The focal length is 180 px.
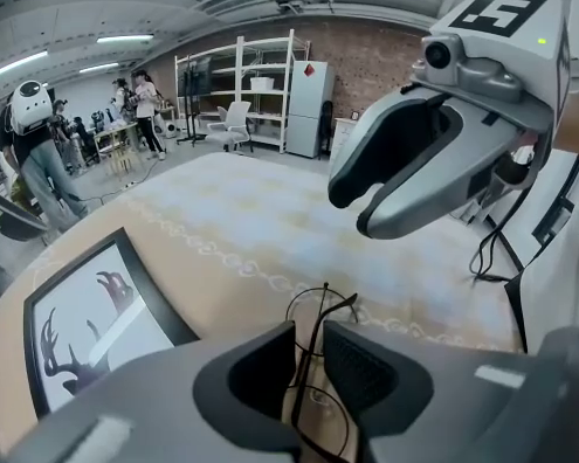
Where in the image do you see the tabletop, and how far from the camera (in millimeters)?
[233, 234], 193 millimeters

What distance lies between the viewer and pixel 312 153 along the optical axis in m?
2.888

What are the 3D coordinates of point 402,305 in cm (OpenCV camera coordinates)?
(10.1, 6.7, 13.1)

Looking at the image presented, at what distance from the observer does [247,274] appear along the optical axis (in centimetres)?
15.4

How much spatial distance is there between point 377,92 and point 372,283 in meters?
3.563

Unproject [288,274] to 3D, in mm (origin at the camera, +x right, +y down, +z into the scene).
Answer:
(-1, 39, 157)

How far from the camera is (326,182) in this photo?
0.315 metres

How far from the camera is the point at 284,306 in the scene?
0.132 metres

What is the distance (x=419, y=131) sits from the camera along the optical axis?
9.6 cm

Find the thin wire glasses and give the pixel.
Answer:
(325,304)

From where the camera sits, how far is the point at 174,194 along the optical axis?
0.824ft

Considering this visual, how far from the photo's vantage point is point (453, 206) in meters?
0.059

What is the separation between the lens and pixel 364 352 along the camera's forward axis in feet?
0.203

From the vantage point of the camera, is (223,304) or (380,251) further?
(380,251)

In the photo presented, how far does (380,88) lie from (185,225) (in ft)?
11.822

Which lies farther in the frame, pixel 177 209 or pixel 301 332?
pixel 177 209

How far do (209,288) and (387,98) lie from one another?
20.9 cm

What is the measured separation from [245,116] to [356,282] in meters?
2.928

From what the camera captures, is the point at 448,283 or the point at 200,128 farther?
the point at 200,128
